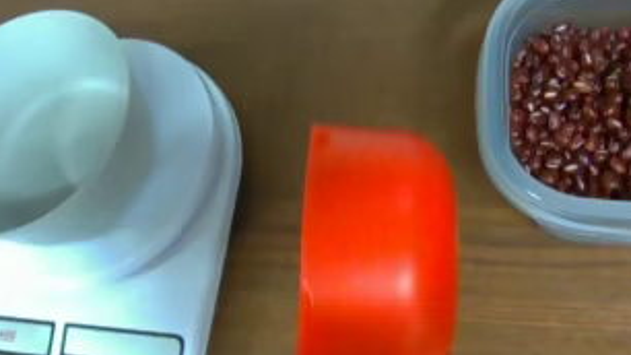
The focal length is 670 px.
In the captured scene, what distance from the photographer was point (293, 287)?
0.33 meters

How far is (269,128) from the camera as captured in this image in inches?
14.85

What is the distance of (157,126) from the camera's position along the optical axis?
1.136 feet

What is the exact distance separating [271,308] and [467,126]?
136 mm

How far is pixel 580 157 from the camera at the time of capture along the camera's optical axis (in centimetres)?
26.7

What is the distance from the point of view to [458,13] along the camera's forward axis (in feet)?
1.24

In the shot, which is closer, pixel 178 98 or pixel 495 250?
pixel 495 250

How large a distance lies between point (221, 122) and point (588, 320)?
20.2 centimetres

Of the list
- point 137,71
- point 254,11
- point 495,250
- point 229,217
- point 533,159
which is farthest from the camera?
point 254,11

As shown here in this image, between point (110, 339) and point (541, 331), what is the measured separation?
0.20m

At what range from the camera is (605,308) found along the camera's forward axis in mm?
290

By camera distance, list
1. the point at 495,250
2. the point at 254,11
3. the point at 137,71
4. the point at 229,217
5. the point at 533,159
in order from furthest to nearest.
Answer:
the point at 254,11
the point at 137,71
the point at 229,217
the point at 495,250
the point at 533,159

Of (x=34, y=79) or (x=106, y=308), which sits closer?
(x=106, y=308)

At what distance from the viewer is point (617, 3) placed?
285 millimetres

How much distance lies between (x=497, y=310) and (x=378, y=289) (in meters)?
0.23

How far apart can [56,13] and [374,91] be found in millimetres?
167

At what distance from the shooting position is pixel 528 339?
0.961 ft

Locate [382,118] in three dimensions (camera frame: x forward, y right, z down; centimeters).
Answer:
(36.0, 3.6, -3.1)

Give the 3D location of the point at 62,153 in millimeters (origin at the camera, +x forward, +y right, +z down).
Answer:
(353, -133, -12)

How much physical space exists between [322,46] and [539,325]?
0.20 meters

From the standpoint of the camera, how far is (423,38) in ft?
1.23

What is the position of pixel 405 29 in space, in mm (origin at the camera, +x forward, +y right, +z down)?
(382, 50, -82)
